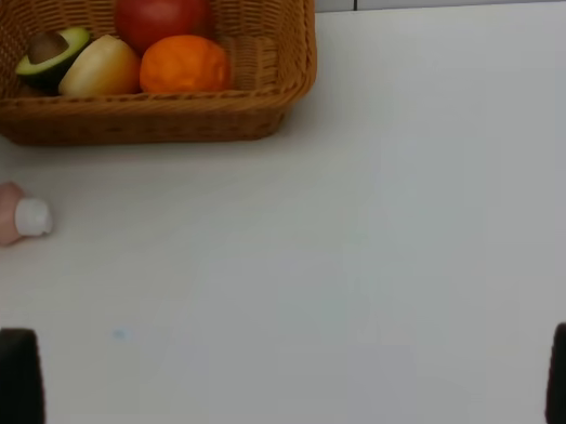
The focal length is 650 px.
Question: Where is the pink bottle left-right relative to the gripper fingers, and how far?
Answer: 196 millimeters left or so.

Question: Give the depth of the pink bottle relative to the camera.
Answer: Roughly 459 millimeters from the viewpoint.

